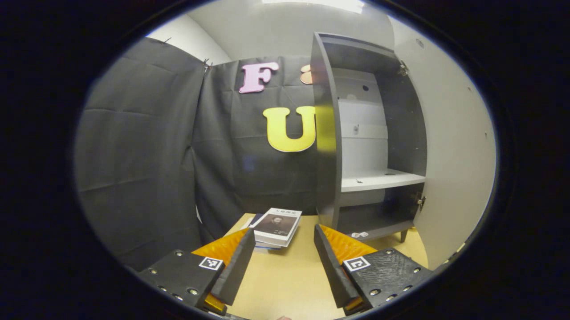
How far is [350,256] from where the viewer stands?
7.8 centimetres

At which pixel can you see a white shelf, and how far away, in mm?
[378,180], 410 mm

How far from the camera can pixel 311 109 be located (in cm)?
86.0

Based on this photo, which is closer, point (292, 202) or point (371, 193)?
point (371, 193)

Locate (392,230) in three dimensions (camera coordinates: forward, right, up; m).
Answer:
(0.363, 0.421, -0.299)

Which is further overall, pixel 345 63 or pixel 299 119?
pixel 299 119

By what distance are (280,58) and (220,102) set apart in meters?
0.67

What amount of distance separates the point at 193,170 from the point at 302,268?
945 millimetres

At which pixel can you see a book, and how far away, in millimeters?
(278, 226), 561 millimeters

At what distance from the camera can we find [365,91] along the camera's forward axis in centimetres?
61.8

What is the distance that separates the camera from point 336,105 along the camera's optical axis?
0.34 meters

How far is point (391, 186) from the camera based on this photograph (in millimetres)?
354

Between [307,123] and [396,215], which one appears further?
[307,123]

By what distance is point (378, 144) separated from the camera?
628 mm

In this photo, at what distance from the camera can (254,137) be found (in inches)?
35.77

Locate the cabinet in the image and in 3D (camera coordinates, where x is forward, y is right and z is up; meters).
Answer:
(372, 142), at (0.632, 0.459, 0.113)

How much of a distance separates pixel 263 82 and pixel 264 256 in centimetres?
123.0

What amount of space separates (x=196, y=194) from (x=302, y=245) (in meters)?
0.84

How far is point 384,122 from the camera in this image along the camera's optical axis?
61.5 cm

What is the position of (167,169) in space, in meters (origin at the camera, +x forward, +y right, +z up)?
(0.636, -0.691, -0.052)
